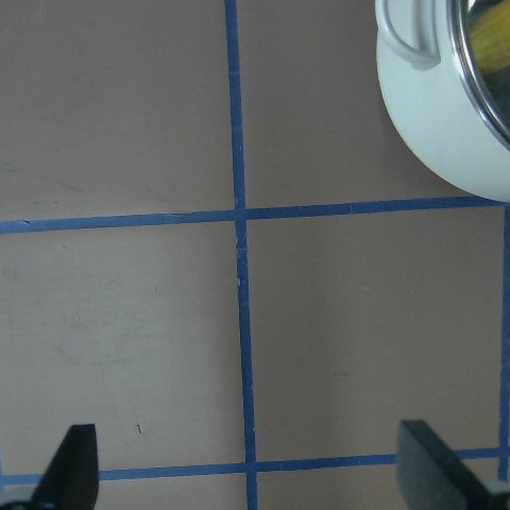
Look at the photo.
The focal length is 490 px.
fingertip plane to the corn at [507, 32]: 19.3 centimeters
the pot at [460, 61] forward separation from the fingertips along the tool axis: 14.5 centimeters
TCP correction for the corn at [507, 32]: right by 19.4 centimeters, up by 19.2 centimeters
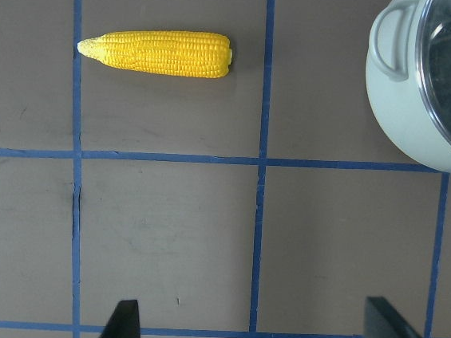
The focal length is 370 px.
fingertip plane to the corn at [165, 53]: 27.8 centimeters
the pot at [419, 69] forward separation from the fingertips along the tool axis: 18.4 centimeters
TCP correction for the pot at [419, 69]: right by 16.6 centimeters, up by 13.3 centimeters
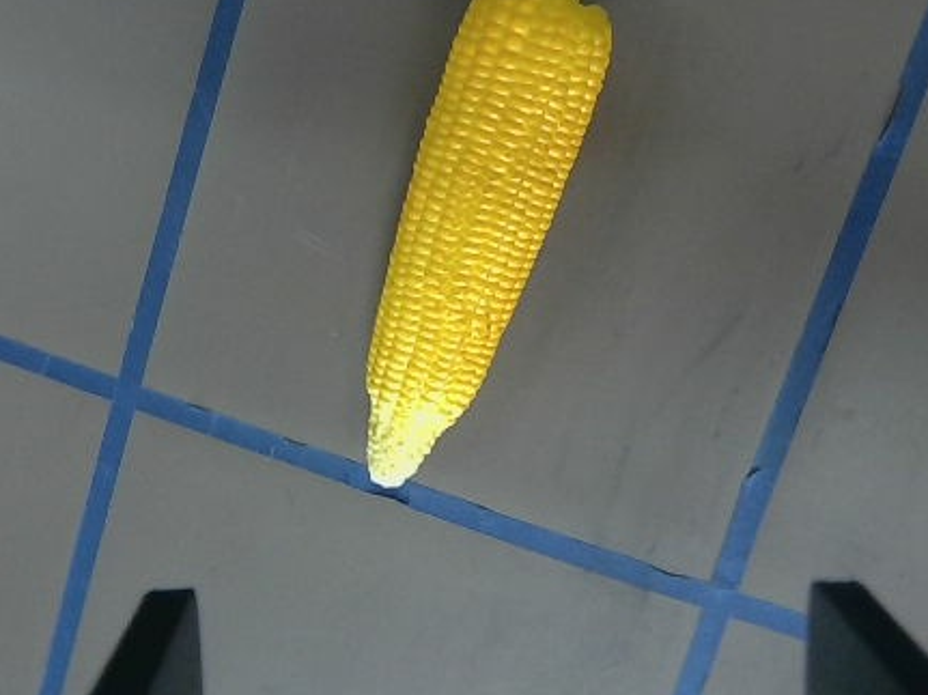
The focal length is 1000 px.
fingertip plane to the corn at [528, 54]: 16.0 centimeters
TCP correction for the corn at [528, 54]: right by 2.2 centimeters, up by 10.2 centimeters
